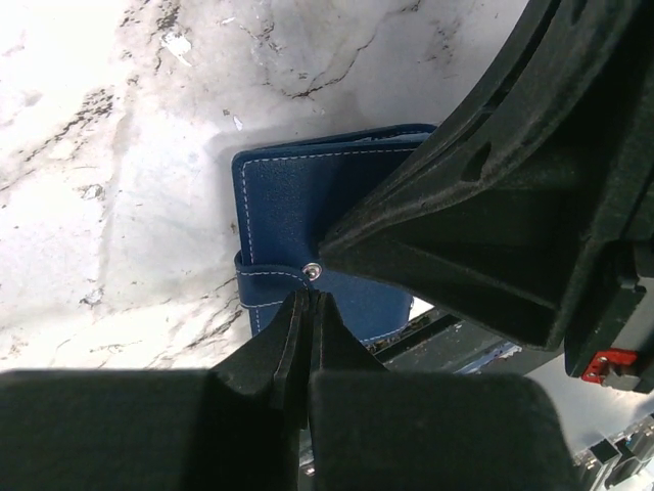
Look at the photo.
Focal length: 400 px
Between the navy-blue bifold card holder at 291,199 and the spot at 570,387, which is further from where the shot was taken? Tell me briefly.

That would be the spot at 570,387.

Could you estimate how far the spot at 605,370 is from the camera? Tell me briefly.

The camera is 3.8 inches from the spot at 605,370.

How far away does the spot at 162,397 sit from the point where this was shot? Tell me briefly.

It's 1.3 inches away.

